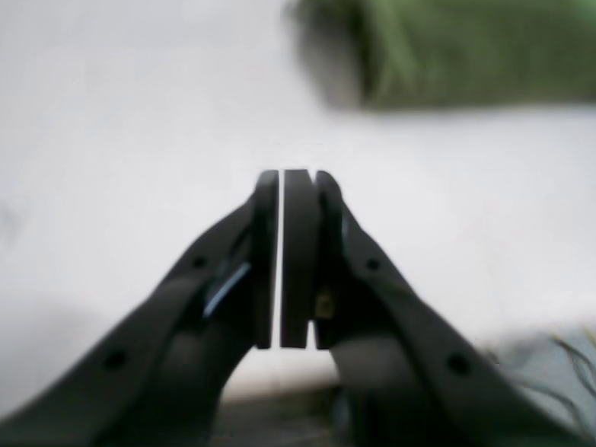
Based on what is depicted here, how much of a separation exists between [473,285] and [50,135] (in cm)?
23.3

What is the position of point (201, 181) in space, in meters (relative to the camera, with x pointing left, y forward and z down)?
(0.050, 0.212, -0.021)

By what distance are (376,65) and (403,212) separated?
0.09 m

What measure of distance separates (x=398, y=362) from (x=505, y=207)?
18.9cm

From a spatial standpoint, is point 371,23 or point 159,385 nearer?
point 159,385

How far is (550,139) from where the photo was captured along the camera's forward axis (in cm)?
24.7

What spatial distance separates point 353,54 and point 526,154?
4.65 inches

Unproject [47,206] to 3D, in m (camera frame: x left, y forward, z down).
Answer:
(0.122, 0.199, -0.008)

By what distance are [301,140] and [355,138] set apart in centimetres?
3.1

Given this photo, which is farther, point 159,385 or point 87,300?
point 87,300

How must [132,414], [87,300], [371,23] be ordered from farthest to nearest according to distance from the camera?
1. [371,23]
2. [87,300]
3. [132,414]

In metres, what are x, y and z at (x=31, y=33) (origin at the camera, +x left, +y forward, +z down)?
(0.160, 0.245, -0.114)

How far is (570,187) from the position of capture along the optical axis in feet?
0.78

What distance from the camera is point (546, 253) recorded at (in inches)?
8.74

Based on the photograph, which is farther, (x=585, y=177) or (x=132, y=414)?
(x=585, y=177)

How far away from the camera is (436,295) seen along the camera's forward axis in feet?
0.67

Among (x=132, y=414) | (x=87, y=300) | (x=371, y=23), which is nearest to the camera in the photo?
(x=132, y=414)

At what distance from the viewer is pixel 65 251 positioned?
7.45 inches

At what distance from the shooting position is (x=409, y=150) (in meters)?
0.23

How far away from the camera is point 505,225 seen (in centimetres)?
22.4

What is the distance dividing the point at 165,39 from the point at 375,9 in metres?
0.13

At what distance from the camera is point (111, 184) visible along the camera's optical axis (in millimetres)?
207

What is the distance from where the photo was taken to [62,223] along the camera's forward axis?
195mm
